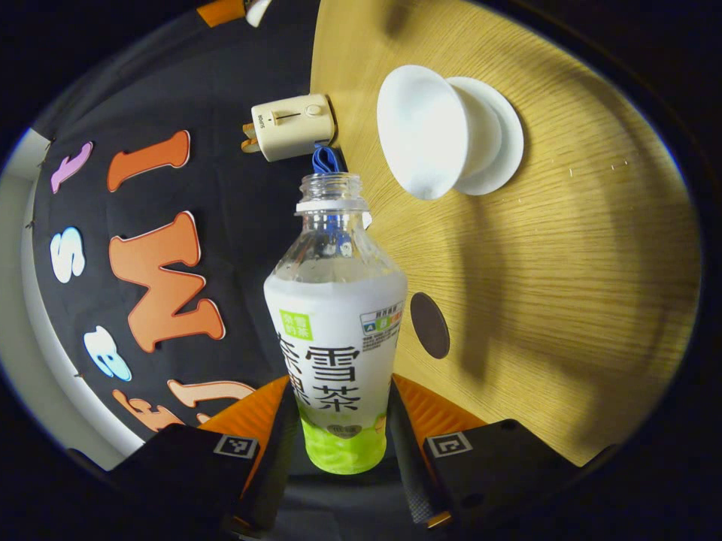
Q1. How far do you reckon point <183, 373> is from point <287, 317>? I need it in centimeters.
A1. 68.6 centimeters

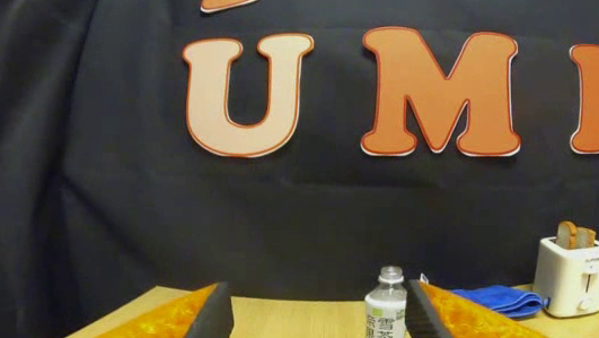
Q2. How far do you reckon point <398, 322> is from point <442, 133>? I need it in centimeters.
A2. 45.6 centimeters

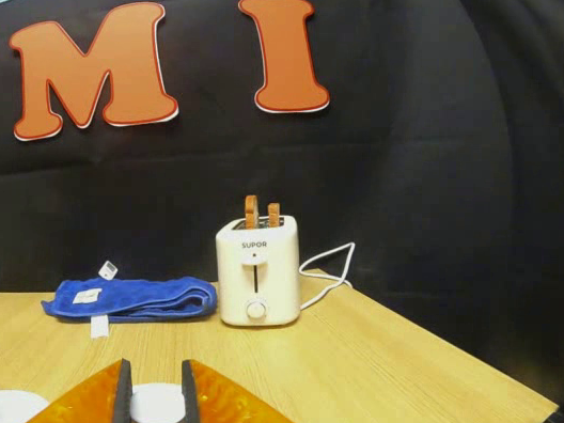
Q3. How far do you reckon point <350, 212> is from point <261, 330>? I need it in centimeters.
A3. 33.9 centimeters

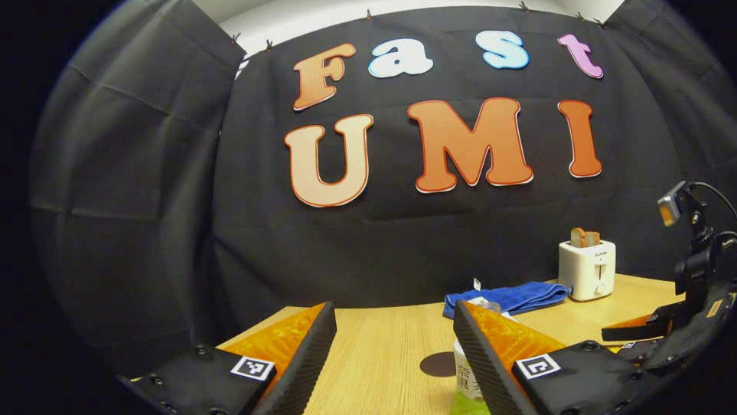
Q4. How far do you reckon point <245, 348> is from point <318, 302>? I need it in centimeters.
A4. 67.9 centimeters

